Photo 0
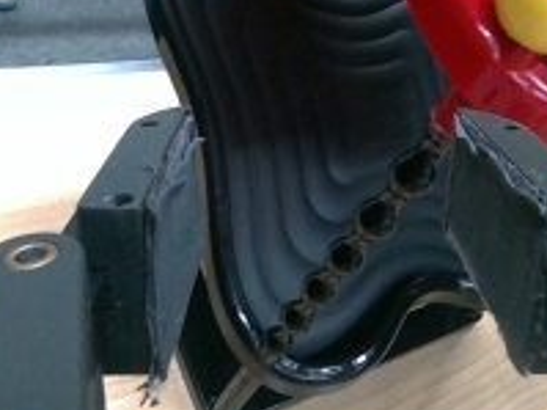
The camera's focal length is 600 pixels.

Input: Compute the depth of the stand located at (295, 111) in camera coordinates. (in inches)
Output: 14.9
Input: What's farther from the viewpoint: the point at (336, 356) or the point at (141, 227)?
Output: point at (336, 356)
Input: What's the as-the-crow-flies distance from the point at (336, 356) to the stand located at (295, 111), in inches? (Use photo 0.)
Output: 5.9
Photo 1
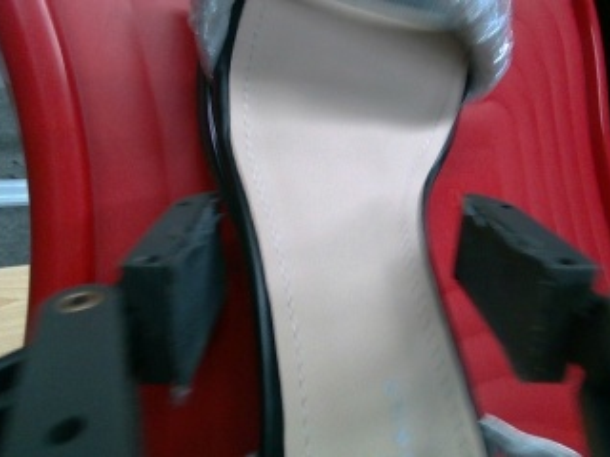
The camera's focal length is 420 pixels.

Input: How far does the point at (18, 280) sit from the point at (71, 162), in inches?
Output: 16.2
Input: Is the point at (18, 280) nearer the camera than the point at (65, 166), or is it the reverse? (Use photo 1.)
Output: point at (65, 166)
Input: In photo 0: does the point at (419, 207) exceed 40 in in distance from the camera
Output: No.
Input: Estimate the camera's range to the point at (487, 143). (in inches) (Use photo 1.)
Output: 7.2
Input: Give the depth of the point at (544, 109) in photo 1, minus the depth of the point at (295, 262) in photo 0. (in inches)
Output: -5.9
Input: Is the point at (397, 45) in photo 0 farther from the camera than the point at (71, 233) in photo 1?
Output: Yes.
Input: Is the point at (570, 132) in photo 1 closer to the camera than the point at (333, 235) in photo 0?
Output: Yes.
